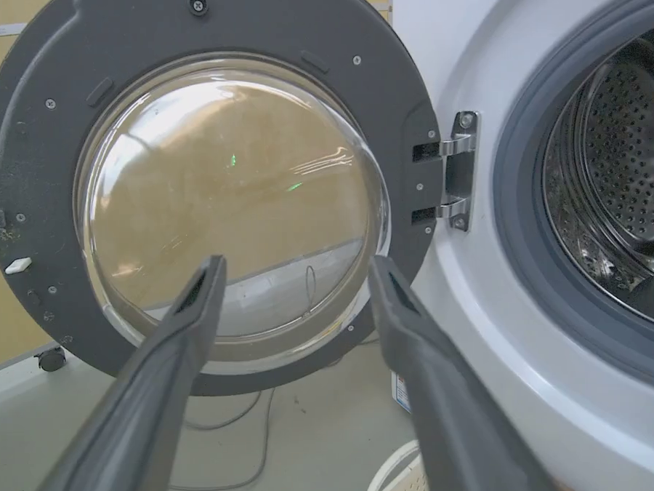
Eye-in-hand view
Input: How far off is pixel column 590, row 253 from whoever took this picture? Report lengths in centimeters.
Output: 65.0 cm
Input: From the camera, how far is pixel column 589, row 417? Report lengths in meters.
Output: 0.402 m
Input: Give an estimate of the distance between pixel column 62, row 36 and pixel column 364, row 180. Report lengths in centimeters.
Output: 28.4 cm
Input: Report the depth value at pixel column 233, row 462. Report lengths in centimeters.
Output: 63.1 cm
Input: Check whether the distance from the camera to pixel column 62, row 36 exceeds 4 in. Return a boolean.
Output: True
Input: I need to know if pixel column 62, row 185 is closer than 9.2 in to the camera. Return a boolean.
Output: False
